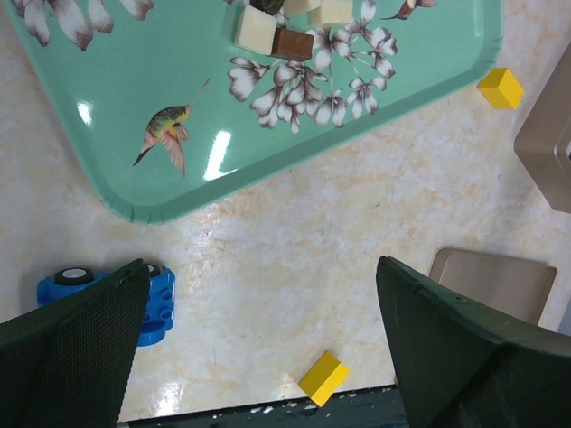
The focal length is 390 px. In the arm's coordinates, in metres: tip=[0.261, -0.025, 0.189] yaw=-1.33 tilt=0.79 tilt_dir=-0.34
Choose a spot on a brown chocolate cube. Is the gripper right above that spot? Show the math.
Brown chocolate cube: at (292, 42)
Where the gripper would land: (151, 196)
Gap right in the picture ≈ 0.108 m
Gap up in the picture ≈ 0.116 m
Picture right, in the arm's axes = (cos(yaw), sin(yaw)) = (cos(-1.33), sin(-1.33)) = (0.238, -0.971)
Picture up, in the arm's axes = (-sin(yaw), cos(yaw)) = (0.971, 0.238)
Move = gap right * picture right + gap up * picture up = 0.108 * (0.238, -0.971) + 0.116 * (0.971, 0.238) = (0.138, -0.077) m
Goal = tip + move = (0.261, -0.025) + (0.138, -0.077) = (0.399, -0.102) m
Length of the move = sqrt(0.138^2 + (-0.077)^2) = 0.158 m
Lined up (within 0.02 m)? 0.158 >= 0.02, so no
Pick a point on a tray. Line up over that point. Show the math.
Tray: at (127, 54)
Where the gripper would land: (151, 196)
Gap right in the picture ≈ -0.013 m
Gap up in the picture ≈ 0.099 m
Picture right, in the arm's axes = (cos(yaw), sin(yaw)) = (cos(-1.33), sin(-1.33)) = (0.238, -0.971)
Picture up, in the arm's axes = (-sin(yaw), cos(yaw)) = (0.971, 0.238)
Move = gap right * picture right + gap up * picture up = -0.013 * (0.238, -0.971) + 0.099 * (0.971, 0.238) = (0.093, 0.036) m
Goal = tip + move = (0.261, -0.025) + (0.093, 0.036) = (0.354, 0.011) m
Length of the move = sqrt(0.093^2 + 0.036^2) = 0.100 m
Already lined up (within 0.02 m)? 0.100 >= 0.02, so no
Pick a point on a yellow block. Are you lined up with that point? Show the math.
Yellow block: at (322, 381)
Where the gripper would land: (151, 196)
Gap right in the picture ≈ 0.168 m
Gap up in the picture ≈ -0.214 m
Picture right, in the arm's axes = (cos(yaw), sin(yaw)) = (cos(-1.33), sin(-1.33)) = (0.238, -0.971)
Picture up, in the arm's axes = (-sin(yaw), cos(yaw)) = (0.971, 0.238)
Move = gap right * picture right + gap up * picture up = 0.168 * (0.238, -0.971) + (-0.214) * (0.971, 0.238) = (-0.168, -0.214) m
Goal = tip + move = (0.261, -0.025) + (-0.168, -0.214) = (0.093, -0.239) m
Length of the move = sqrt((-0.168)^2 + (-0.214)^2) = 0.272 m
Lined up (within 0.02 m)? 0.272 >= 0.02, so no
